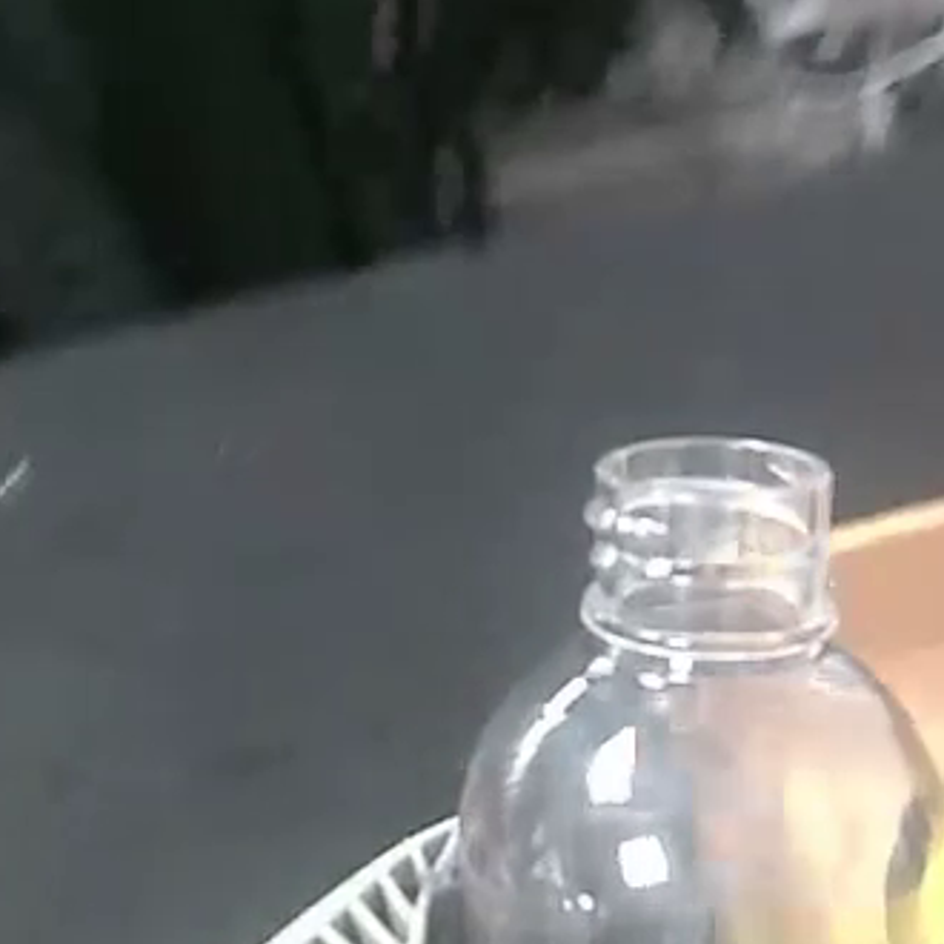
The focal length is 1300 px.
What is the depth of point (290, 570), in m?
0.387
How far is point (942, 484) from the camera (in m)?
0.382
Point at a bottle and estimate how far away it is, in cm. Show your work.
Position in the image: (702, 810)
Edge pixels: (456, 878), (919, 878)
Span in the image = 919 - 456 = 463 px
Physical span ≈ 3.8 cm
Depth = focal length * physical span / span in the image = 1300 * 3.8 / 463 = 10.7 cm
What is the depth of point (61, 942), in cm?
32.6
